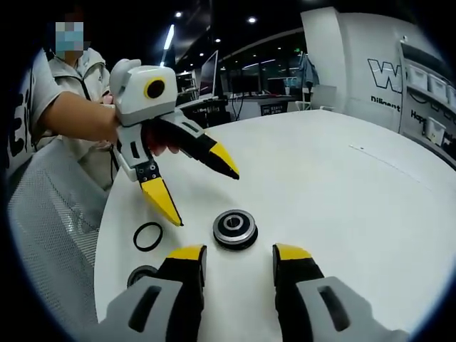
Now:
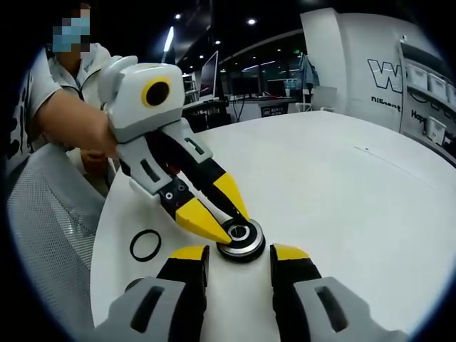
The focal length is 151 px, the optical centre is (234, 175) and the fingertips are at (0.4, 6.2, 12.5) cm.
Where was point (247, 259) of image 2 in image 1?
[240, 247]
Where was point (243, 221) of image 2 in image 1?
[237, 213]
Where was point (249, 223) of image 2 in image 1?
[243, 215]
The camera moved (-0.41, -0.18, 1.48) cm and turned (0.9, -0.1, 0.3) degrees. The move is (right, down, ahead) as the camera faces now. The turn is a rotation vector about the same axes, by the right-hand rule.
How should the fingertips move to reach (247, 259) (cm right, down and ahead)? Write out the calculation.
In image 1: (240, 247)
Lens distortion: too large to triangulate
Depth ≈ 11.3 cm
Right of the camera ≈ 1.1 cm
Down from the camera ≈ 7.1 cm
From the fingertips = (right, down, depth) - fingertips = (1.1, 7.1, 11.3) - (0.4, 6.2, 12.5) = (0.7, 0.9, -1.2) cm
Is that point where the fingertips would close? yes
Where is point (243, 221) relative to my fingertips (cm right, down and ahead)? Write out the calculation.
In image 1: (237, 213)
Lens distortion: small
Without the rotation = (237, 213) rotated by (-0.9, 0.1, -0.3) degrees = (237, 216)
Disparity in x = 237 - 243 = -6 px, too small to triangulate
Depth ≈ 13.2 cm
Right of the camera ≈ 0.8 cm
Down from the camera ≈ 4.2 cm
From the fingertips = (right, down, depth) - fingertips = (0.8, 4.2, 13.2) - (0.4, 6.2, 12.5) = (0.4, -2.0, 0.7) cm
Is that point where the fingertips would close? no
